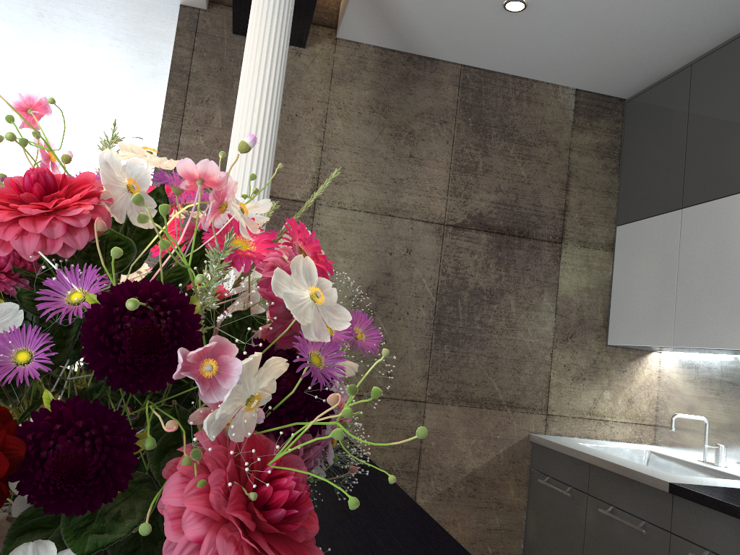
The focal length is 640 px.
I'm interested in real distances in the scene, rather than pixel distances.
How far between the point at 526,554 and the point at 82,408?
143 inches

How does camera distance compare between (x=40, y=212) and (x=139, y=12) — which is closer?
(x=40, y=212)

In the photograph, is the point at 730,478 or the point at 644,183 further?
the point at 644,183

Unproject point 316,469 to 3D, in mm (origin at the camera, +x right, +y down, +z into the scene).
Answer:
(-54, 191, 639)

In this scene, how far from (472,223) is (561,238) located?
0.56 m

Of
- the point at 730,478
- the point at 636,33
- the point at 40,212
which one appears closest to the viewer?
the point at 40,212

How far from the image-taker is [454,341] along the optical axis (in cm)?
362

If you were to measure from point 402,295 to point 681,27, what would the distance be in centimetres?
193

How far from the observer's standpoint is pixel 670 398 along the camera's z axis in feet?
12.3

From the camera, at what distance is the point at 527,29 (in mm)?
3300

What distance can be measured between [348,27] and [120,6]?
128 centimetres

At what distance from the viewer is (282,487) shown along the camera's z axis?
17.1 inches

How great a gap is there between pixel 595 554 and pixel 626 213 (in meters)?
1.92

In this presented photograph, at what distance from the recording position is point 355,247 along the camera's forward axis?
3.55 m

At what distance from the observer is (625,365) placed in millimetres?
3833

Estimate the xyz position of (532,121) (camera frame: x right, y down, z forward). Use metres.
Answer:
(0.98, -0.94, 3.83)

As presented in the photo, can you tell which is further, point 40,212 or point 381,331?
point 381,331

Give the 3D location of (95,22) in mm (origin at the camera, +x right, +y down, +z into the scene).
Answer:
(-1629, -1509, 3796)

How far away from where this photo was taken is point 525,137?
12.5ft

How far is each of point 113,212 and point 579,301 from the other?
3620mm

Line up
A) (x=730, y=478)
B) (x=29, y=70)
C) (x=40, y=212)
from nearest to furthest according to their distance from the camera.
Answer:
(x=40, y=212)
(x=730, y=478)
(x=29, y=70)

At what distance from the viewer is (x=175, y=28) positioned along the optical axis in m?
3.75

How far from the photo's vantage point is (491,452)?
362cm
